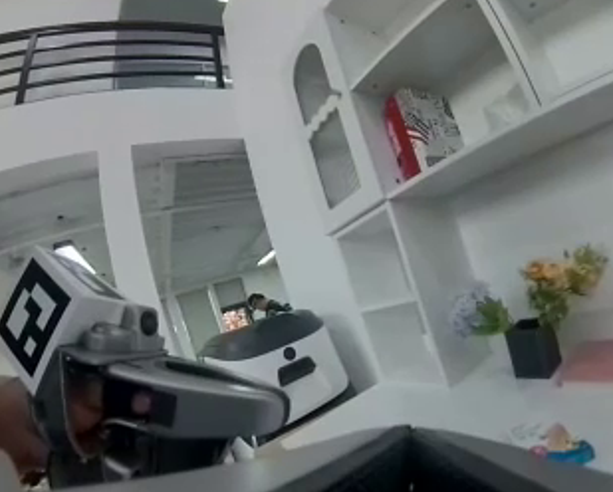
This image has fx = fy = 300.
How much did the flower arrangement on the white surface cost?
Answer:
Can't tell from the photo.
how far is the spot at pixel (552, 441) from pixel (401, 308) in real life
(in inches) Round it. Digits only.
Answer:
28
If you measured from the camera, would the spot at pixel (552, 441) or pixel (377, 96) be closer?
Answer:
spot at pixel (552, 441)
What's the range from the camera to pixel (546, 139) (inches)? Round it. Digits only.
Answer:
19
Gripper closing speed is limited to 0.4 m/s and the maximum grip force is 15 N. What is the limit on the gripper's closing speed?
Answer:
The gripper's closing speed is limited to 0.4 m/s.
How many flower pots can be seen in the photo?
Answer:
Just one.
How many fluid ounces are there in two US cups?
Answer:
There are 16 US fluid ounces in two US cups.
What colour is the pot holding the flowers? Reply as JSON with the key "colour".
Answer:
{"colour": "black"}
